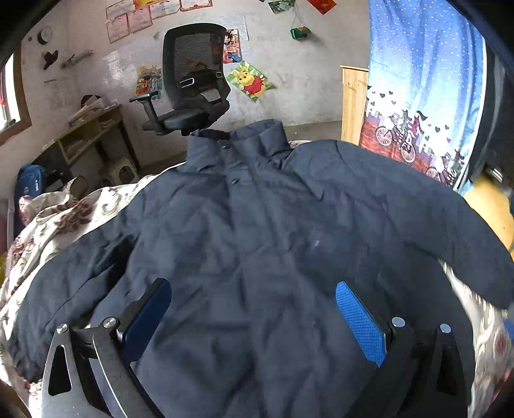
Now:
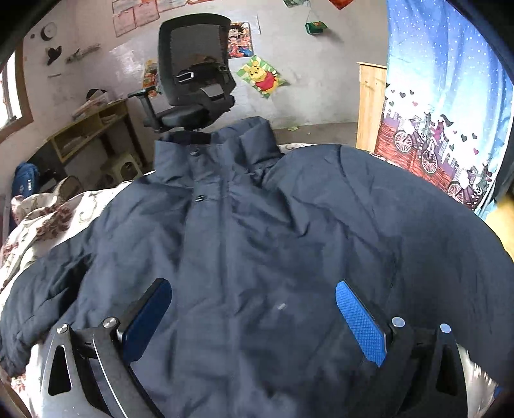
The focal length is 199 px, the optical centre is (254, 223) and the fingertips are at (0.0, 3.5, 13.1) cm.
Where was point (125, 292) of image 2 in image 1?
[186, 254]
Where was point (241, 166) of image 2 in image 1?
[263, 156]
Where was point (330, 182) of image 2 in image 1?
[334, 167]
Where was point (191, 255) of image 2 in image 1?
[243, 218]
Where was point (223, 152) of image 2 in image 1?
[246, 146]
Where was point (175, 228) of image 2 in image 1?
[223, 201]
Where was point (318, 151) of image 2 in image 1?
[321, 145]
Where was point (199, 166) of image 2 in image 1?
[229, 157]
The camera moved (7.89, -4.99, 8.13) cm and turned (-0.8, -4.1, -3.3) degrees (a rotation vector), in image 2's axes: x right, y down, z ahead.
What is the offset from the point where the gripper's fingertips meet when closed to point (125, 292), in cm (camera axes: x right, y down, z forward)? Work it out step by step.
Match in image 1: (186, 254)
Lens distortion: too large to triangulate
Depth ≈ 19.2 cm
Right of the camera ≈ -15.6 cm
Down from the camera ≈ 8.2 cm
From the fingertips = (right, down, depth) − fingertips = (-15.6, 8.2, 19.2) − (0.0, 3.5, 13.1) = (-15.6, 4.7, 6.1) cm
If I closed now, would that point be between the fingertips? no
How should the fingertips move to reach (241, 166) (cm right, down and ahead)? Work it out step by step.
Match in image 1: (263, 156)
Lens distortion: small
With the camera's turn undone = (263, 156) rotated by (0.8, 4.1, 3.3) degrees = (281, 153)
Disparity in x = 281 − 241 = 40 px
Pixels from centre = 281 − 254 = 27 px
Depth = (focal length × move right − pixels from centre × move ahead) / disparity = (199 × 7.89 − 27 × 8.13) / 40 = (1570.11 − 219.51) / 40 = 1350.6 / 40 = 33.8 cm
Right of the camera ≈ -2.2 cm
Down from the camera ≈ -10.2 cm
From the fingertips = (right, down, depth) − fingertips = (-2.2, -10.2, 33.8) − (0.0, 3.5, 13.1) = (-2.2, -13.7, 20.7) cm
If I closed now, would that point be between the fingertips? no
